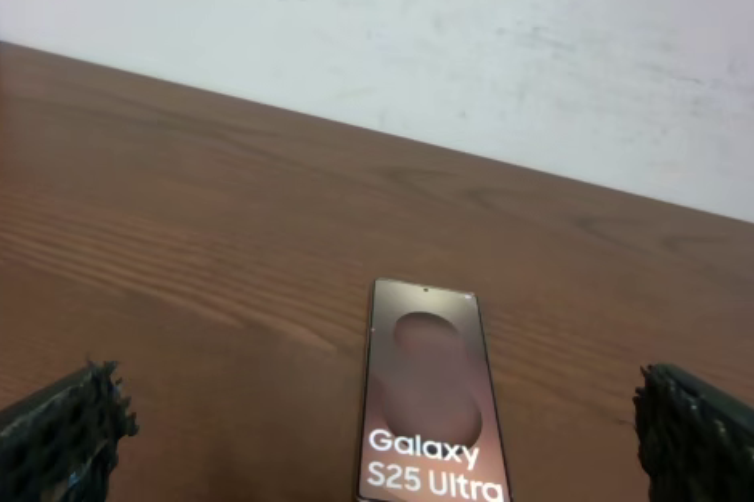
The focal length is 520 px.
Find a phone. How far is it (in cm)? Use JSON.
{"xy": [432, 451], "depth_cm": 26.2}
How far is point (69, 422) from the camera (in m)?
0.085
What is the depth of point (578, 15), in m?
0.527
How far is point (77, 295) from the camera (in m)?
0.316
